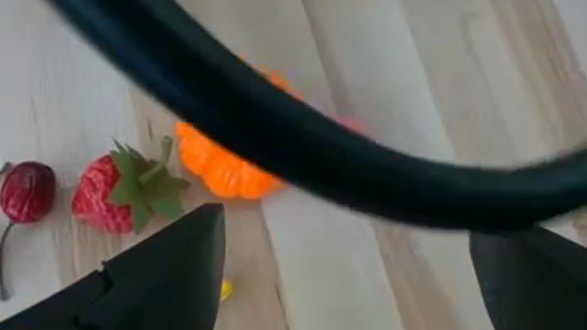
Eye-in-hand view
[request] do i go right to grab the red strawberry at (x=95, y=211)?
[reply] No.
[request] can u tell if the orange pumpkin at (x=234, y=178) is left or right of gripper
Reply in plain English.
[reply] The orange pumpkin at (x=234, y=178) is positioned to the gripper's left.
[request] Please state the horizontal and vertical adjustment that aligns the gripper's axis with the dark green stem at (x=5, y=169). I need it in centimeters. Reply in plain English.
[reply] The in-plane displacement from the gripper axis to the dark green stem at (x=5, y=169) amounts to 13.5 centimeters left and 3.4 centimeters down.
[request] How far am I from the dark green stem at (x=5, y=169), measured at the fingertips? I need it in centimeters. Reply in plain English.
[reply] The gap between the jaw tips and the dark green stem at (x=5, y=169) is about 17.5 centimeters.
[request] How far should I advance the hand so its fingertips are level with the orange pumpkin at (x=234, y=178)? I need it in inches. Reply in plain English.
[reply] The approach-axis offset between the TCP and the orange pumpkin at (x=234, y=178) is 3.3 inches.
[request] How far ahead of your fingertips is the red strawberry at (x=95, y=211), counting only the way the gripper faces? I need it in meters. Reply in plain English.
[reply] The axial distance from the jaws to the red strawberry at (x=95, y=211) is 0.082 meters.
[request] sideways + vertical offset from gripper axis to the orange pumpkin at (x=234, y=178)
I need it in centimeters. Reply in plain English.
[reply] To center the orange pumpkin at (x=234, y=178) on the tool axis, the gripper moves 3.6 centimeters left and 2.9 centimeters down.
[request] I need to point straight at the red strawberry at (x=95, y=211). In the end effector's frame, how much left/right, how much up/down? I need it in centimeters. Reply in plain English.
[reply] To center the red strawberry at (x=95, y=211) on the tool axis, the gripper moves 8.9 centimeters left and 4.1 centimeters down.
